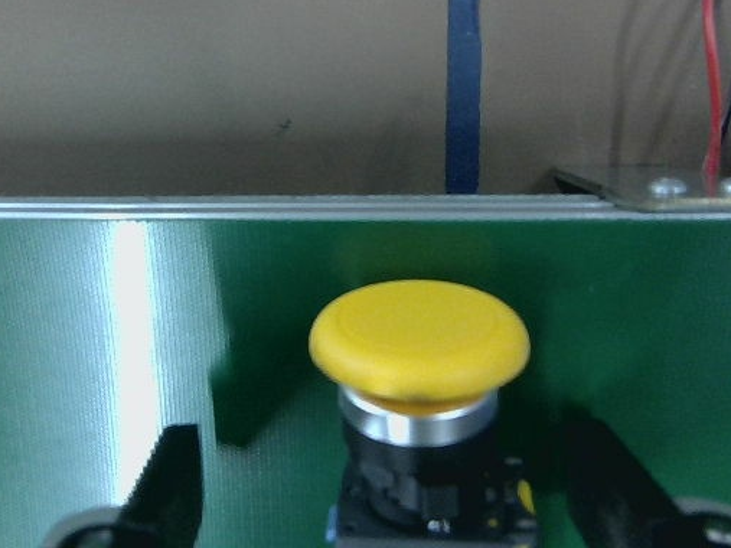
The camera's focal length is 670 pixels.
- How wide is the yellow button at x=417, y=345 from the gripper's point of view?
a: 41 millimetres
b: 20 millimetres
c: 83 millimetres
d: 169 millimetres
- a: 41 millimetres
